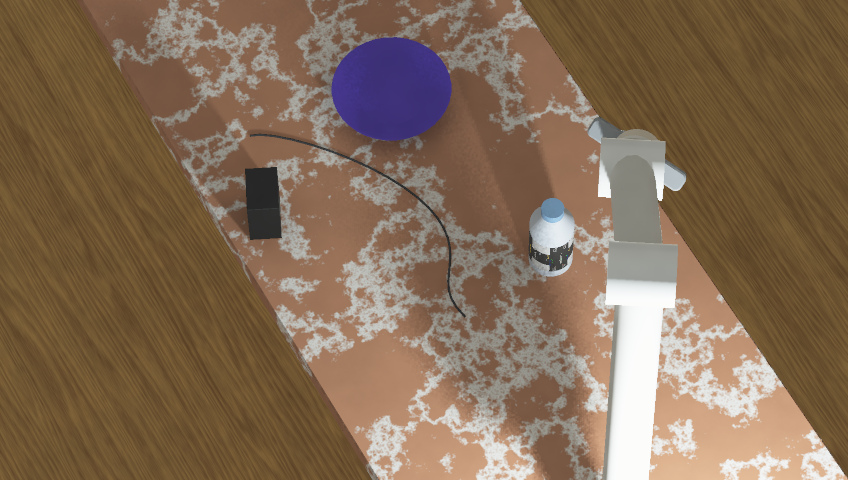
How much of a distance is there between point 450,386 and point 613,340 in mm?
558

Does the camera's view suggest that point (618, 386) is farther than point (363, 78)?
No

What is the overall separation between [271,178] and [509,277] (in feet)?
1.120

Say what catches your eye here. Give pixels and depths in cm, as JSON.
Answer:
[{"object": "box", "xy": [263, 203], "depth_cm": 471.3}, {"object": "bottle", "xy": [551, 238], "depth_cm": 466.5}]

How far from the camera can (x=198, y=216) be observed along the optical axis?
5.752 metres

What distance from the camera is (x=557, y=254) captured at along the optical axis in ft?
15.413

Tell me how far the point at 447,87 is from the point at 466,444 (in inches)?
20.68

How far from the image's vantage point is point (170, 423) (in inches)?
219.63

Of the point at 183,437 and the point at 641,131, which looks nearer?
the point at 641,131

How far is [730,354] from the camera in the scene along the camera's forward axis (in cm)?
469.4

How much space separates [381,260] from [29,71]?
1.300m

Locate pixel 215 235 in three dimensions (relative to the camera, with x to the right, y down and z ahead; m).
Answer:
(-0.334, -0.007, 5.735)

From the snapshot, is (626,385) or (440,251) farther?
(440,251)

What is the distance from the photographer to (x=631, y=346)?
4.129m

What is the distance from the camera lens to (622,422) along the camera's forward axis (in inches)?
166.68

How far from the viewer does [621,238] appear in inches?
162.47

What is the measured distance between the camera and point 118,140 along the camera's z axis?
5.819m

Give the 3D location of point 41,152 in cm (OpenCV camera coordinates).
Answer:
(-62.0, -14.2, 581.0)
